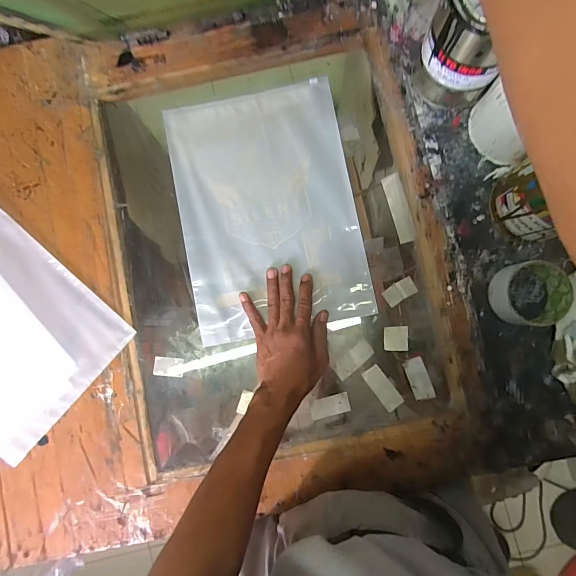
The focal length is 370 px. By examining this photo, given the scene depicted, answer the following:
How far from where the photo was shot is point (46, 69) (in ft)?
1.889

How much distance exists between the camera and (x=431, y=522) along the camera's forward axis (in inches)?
15.50

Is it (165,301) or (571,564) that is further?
(571,564)

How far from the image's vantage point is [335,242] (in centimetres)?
53.2

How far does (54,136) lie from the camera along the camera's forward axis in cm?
56.7

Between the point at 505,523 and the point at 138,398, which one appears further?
the point at 505,523

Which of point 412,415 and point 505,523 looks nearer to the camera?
point 412,415

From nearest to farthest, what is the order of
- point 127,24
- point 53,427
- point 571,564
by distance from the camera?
1. point 127,24
2. point 53,427
3. point 571,564

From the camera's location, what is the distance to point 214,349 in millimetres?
532

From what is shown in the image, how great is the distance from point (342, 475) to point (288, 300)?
0.815 ft

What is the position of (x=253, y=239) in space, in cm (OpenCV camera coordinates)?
(-5.0, -7.0, 53.7)

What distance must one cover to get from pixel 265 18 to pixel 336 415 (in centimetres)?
59.6

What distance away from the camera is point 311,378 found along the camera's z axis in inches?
19.04

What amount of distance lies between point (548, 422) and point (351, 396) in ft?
0.862

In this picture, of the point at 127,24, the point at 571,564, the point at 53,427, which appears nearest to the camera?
the point at 127,24

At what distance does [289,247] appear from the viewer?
53.6 cm

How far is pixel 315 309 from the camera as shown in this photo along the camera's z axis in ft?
1.719

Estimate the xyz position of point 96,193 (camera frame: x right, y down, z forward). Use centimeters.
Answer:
(-28.6, -14.1, 55.7)

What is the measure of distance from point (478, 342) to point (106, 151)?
1.997 feet

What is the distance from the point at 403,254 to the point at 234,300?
9.74 inches

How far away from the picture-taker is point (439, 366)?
20.18 inches

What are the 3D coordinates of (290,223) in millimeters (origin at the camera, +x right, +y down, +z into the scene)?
(4, -93, 539)

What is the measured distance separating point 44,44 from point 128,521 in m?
0.719
